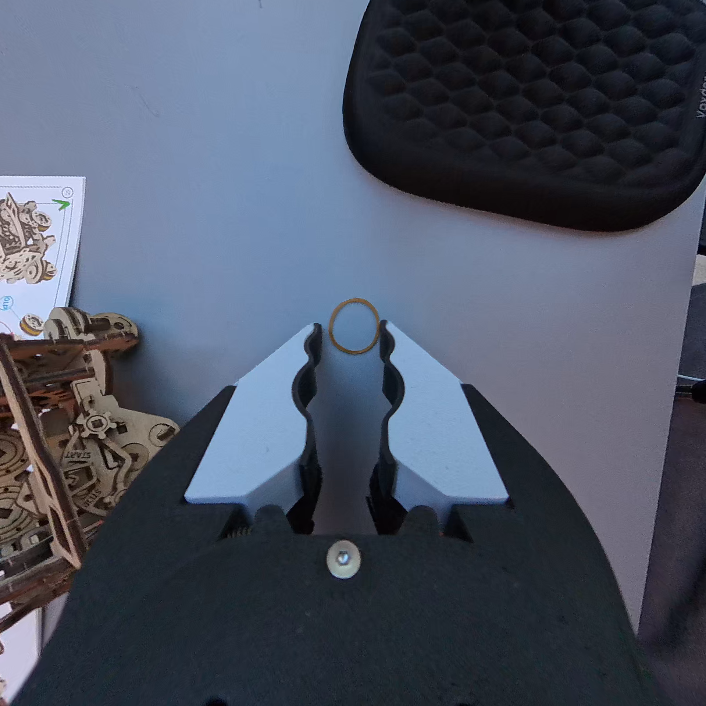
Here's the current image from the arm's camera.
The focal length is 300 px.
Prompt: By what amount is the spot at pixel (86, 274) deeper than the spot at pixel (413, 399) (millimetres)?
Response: 72

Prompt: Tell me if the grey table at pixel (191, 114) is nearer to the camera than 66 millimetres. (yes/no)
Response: no

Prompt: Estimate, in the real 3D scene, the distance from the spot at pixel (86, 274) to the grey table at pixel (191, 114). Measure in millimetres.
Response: 106

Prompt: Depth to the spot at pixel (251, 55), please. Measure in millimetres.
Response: 168

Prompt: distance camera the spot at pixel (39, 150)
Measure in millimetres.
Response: 166

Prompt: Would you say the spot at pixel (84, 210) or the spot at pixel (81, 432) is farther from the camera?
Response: spot at pixel (84, 210)

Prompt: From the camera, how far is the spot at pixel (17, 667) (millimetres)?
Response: 145

